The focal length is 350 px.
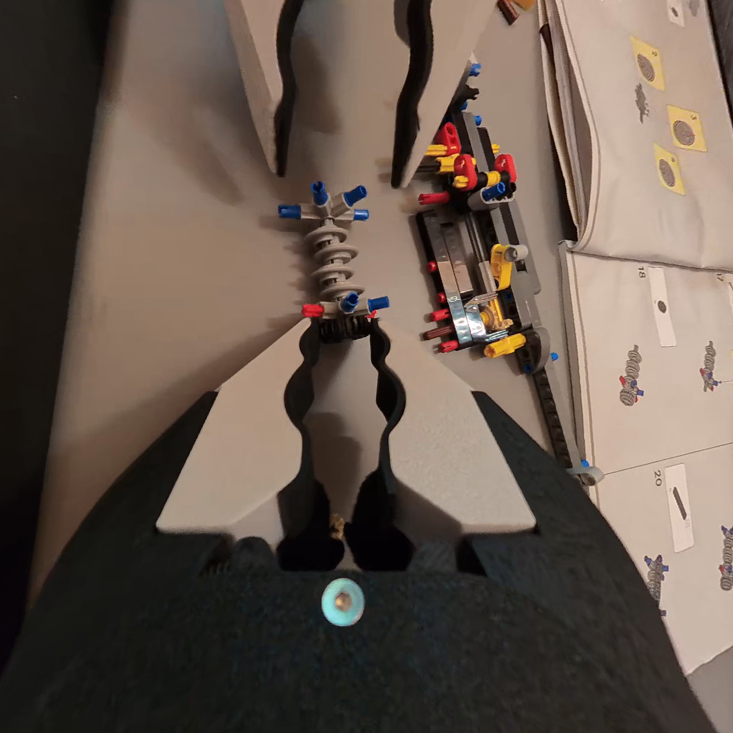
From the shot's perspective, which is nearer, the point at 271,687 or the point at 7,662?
the point at 271,687

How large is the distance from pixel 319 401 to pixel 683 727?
0.126m

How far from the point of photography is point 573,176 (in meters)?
0.215

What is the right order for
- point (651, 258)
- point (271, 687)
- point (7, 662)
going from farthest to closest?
point (651, 258)
point (7, 662)
point (271, 687)

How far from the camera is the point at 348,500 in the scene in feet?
0.513

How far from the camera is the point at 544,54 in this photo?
0.223 m

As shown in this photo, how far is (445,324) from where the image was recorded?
0.600 feet

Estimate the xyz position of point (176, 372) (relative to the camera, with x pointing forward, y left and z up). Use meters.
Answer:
(0.131, 0.073, -0.002)

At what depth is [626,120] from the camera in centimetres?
23.0

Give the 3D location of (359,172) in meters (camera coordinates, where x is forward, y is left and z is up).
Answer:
(0.167, 0.004, 0.093)

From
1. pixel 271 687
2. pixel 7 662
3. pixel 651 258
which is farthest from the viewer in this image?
pixel 651 258

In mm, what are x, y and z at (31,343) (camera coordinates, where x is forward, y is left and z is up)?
(103, 103, 7)

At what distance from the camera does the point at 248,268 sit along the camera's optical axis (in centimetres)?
14.3

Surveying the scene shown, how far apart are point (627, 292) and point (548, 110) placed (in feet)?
0.407

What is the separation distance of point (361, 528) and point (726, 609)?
285 millimetres

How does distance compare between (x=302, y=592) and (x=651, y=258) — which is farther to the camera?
(x=651, y=258)

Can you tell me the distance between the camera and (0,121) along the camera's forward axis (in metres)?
0.097

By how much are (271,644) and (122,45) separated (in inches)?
7.72

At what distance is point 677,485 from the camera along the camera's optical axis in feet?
0.809

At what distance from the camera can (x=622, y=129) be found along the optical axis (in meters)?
0.227

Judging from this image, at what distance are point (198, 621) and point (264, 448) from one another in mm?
34

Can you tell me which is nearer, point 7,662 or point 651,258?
point 7,662

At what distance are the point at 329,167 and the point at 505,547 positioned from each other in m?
0.163
